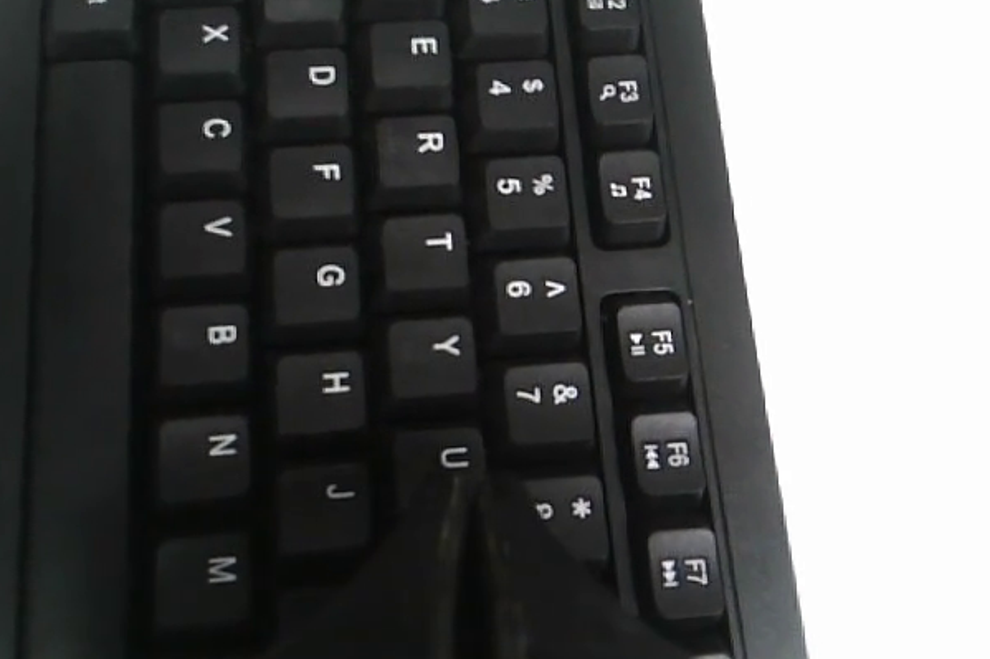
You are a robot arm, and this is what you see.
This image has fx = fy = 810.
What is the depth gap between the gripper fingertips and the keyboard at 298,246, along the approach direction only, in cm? about 4 centimeters
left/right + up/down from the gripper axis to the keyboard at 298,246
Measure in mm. left 30 millimeters, up 40 millimeters
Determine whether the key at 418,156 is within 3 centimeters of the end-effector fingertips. nope
